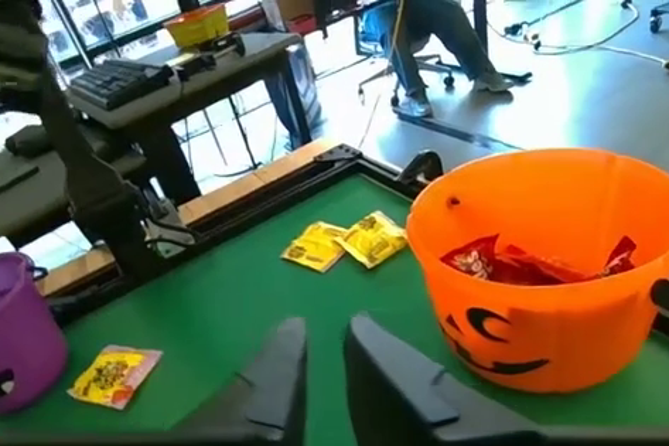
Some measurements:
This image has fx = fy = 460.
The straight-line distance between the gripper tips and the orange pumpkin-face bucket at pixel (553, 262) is 353 mm.
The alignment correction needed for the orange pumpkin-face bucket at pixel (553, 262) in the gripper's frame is 217 mm to the right and 86 mm down.
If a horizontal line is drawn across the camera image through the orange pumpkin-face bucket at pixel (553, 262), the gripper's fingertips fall below it.
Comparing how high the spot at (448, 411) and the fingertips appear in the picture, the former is lower.
